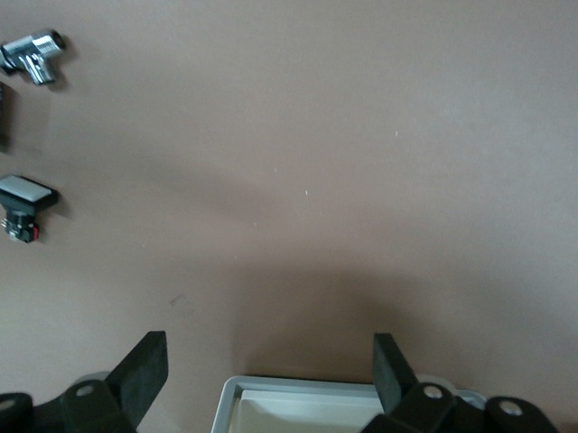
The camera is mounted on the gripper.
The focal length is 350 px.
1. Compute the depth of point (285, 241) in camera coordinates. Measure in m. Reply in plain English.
0.348 m, roughly.
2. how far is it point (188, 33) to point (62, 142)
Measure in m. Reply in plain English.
My estimate is 0.161 m.
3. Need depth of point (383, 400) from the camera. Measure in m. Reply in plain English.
It's roughly 0.134 m from the lens.
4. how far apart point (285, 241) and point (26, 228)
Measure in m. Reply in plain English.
Just about 0.259 m.
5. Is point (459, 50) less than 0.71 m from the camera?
yes
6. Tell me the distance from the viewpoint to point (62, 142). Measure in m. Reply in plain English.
It's 0.332 m away.
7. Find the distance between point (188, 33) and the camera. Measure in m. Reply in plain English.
About 0.296 m.
